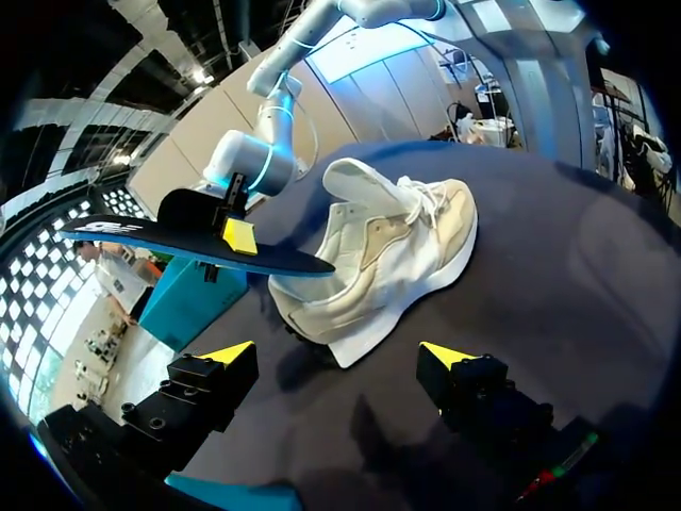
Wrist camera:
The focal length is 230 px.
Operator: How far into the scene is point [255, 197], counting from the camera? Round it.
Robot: approximately 166cm
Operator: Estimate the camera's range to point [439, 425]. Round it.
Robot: approximately 14cm
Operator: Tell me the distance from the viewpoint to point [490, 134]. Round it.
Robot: approximately 157cm
